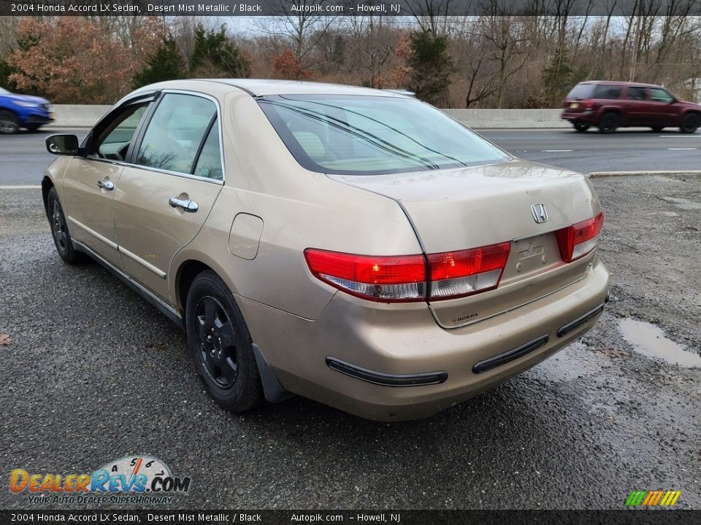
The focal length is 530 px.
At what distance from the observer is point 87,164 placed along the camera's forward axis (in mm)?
3934

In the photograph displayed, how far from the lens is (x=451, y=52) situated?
29688 mm

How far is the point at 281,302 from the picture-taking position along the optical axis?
83.3 inches

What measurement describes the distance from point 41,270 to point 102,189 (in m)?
1.64

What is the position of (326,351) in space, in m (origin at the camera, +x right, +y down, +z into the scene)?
(-0.09, 0.34, 2.03)

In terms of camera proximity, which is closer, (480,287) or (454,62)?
(480,287)

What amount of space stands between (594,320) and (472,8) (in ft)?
105

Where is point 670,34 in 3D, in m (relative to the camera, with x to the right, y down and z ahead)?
(23.09, -16.45, 37.91)

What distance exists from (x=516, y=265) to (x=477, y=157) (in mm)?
906

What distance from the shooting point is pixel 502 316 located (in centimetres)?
219

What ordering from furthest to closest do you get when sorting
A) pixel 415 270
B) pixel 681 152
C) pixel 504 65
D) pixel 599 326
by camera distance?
pixel 504 65 → pixel 681 152 → pixel 599 326 → pixel 415 270

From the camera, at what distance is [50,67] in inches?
931

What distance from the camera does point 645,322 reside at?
12.6 ft

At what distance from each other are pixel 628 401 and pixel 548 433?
0.61m

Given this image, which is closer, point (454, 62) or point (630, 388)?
point (630, 388)

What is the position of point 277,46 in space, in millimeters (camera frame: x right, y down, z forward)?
(-4197, -12381, 30062)

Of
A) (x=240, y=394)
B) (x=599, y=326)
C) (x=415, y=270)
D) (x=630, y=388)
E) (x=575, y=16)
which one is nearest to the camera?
(x=415, y=270)

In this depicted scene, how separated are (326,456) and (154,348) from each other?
4.98 feet

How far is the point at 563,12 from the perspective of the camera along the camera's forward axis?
34.2 meters

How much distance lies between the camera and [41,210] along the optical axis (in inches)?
268

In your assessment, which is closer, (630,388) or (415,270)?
(415,270)

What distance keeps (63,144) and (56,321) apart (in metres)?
1.38

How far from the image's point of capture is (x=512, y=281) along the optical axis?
219 centimetres
